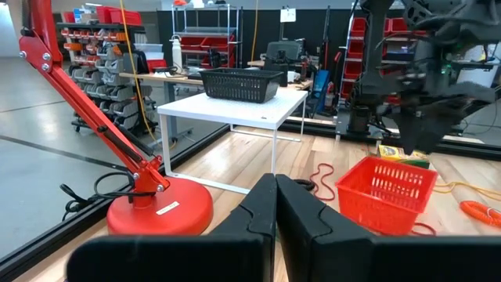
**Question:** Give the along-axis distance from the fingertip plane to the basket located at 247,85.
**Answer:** Approx. 40 cm

